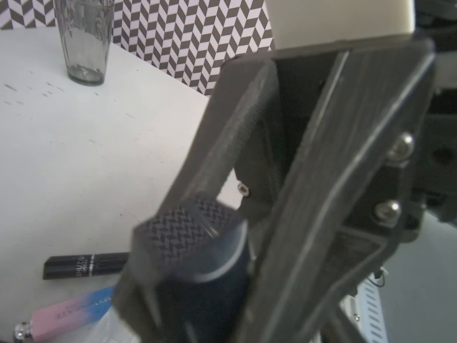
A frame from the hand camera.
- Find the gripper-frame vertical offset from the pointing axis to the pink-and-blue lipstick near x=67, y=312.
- down: 4.4 in
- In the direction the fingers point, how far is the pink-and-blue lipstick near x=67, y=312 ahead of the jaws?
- approximately 2.7 in
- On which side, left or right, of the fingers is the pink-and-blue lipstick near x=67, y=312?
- left
